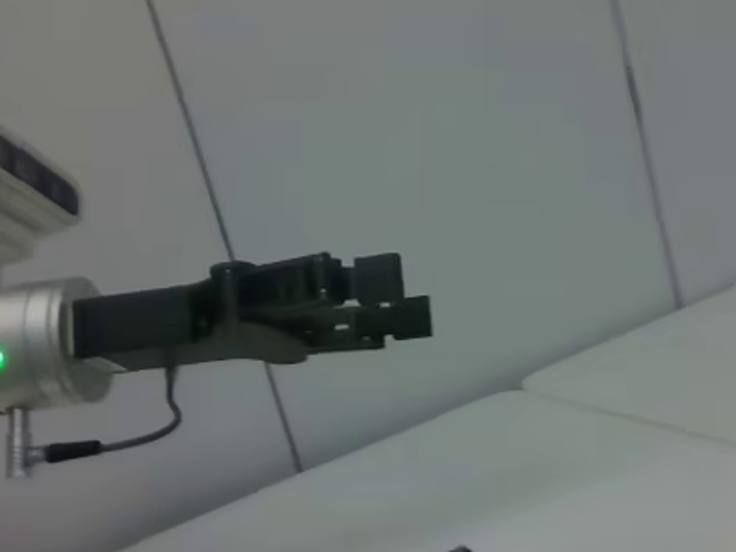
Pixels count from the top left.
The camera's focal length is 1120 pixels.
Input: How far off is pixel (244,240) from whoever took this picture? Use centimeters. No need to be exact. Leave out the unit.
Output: 85
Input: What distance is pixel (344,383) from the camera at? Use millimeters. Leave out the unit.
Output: 891
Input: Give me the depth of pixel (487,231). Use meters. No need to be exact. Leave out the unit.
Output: 0.93
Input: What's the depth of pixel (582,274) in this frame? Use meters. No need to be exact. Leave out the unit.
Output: 0.97
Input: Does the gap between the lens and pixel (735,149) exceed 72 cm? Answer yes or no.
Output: Yes
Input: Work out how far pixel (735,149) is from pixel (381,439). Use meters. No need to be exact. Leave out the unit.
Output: 0.42
